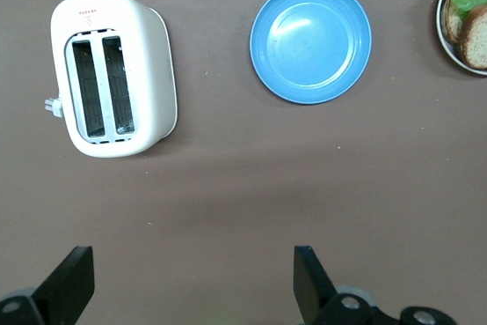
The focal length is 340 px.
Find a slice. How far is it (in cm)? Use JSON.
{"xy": [476, 49], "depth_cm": 52.8}
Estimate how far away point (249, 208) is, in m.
0.633
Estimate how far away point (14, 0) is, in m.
0.600
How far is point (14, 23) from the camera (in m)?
0.607
